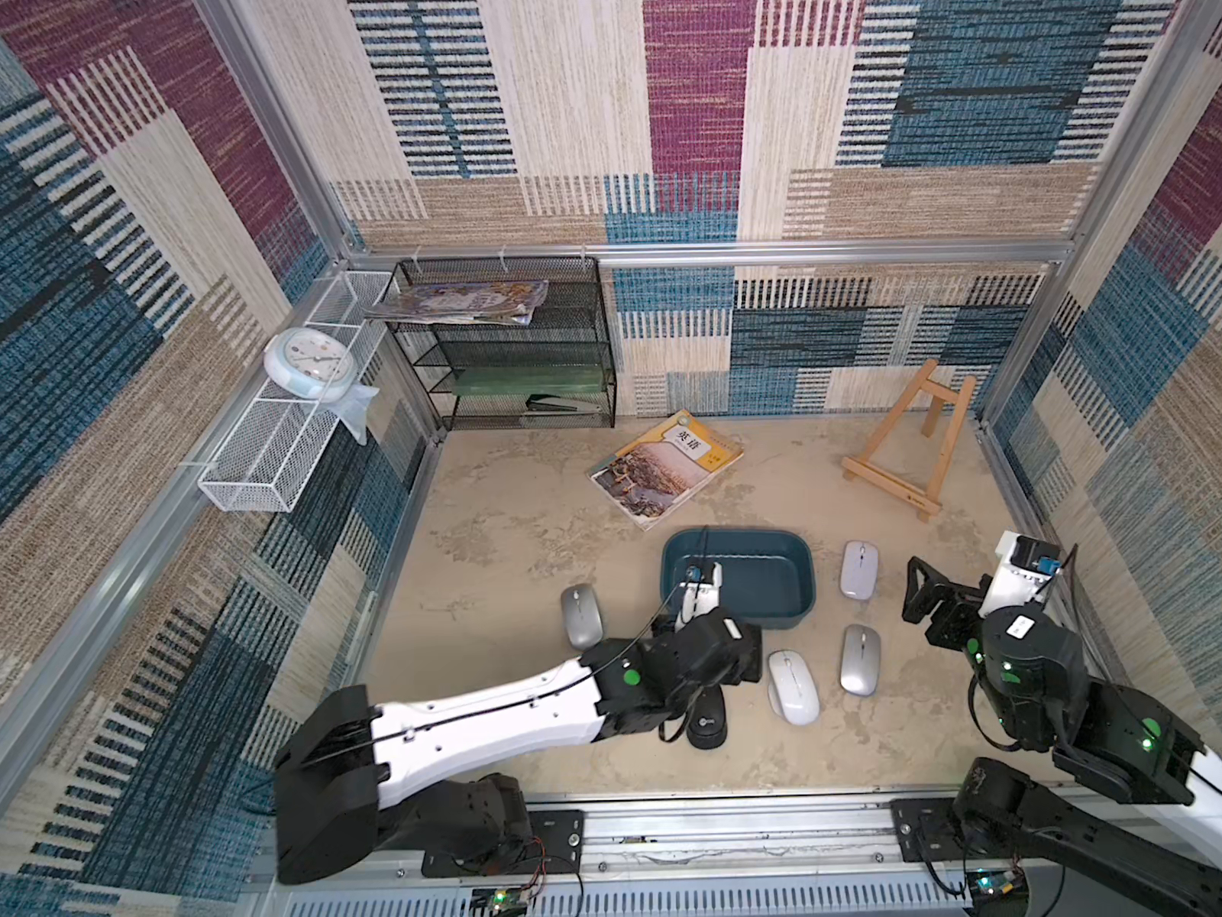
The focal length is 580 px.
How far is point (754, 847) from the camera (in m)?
0.747
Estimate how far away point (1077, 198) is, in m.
0.908
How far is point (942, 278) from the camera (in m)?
1.024
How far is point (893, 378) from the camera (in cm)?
118.8
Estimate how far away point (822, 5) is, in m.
0.708
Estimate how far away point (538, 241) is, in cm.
94.5
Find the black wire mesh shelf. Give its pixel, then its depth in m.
(554, 371), 1.138 m
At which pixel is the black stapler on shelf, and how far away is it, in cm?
(537, 403), 110.8 cm
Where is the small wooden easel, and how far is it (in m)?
(877, 478), 1.065 m
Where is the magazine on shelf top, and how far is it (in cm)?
(509, 302), 88.7 cm
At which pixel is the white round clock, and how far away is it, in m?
(318, 366), 0.766 m
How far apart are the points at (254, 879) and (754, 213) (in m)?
1.156
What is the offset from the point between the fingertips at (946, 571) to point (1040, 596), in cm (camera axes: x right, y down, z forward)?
3.0, 0.2, -13.5
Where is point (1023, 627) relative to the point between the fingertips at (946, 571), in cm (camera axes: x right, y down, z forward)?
-2.3, 1.5, -19.9
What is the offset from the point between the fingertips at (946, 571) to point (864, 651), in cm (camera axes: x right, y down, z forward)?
-3.8, 15.5, 19.9
